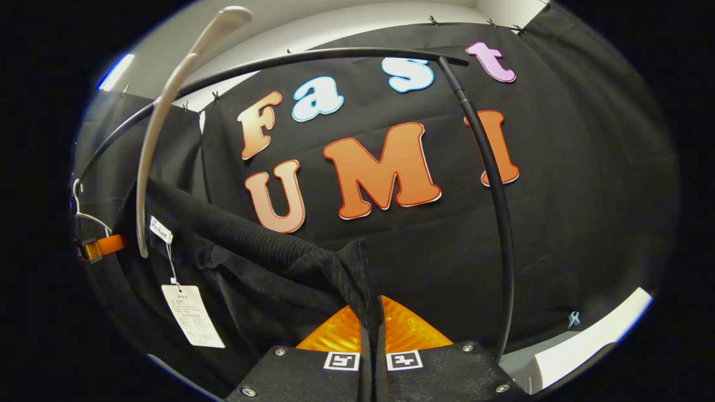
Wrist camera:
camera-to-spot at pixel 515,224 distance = 59.7 centimeters
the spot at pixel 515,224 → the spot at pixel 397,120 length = 62.8 centimeters
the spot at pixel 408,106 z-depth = 68.7 centimeters
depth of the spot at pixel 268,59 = 19.4 centimeters
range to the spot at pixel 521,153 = 57.4 centimeters
